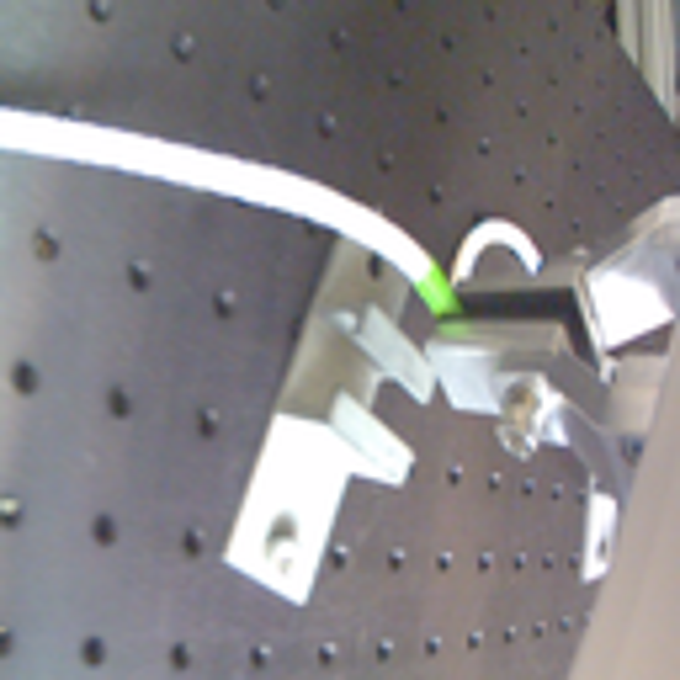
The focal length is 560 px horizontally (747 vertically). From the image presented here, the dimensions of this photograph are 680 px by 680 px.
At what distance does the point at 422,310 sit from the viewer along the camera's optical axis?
0.639ft

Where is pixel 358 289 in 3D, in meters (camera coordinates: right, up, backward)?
(0.007, 0.012, -0.174)

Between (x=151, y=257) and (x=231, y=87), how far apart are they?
1.75 inches

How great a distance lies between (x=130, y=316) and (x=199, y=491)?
0.130 ft

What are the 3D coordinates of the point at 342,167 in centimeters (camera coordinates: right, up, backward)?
(0.2, 4.1, -17.5)

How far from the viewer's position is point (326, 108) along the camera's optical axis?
17.2cm

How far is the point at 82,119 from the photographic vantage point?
12.8cm

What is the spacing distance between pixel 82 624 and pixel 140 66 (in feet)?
0.36

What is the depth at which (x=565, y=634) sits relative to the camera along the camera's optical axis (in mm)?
253

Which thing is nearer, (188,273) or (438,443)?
(188,273)

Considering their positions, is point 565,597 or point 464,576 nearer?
point 464,576

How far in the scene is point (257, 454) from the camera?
15.6 cm

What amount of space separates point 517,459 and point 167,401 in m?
0.15

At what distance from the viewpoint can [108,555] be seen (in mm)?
130

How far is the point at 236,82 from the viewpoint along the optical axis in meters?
0.15

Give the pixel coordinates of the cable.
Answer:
(241, 172)

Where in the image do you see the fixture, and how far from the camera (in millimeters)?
(332, 438), 144 millimeters

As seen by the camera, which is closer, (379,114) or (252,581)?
(252,581)

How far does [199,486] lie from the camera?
0.477ft
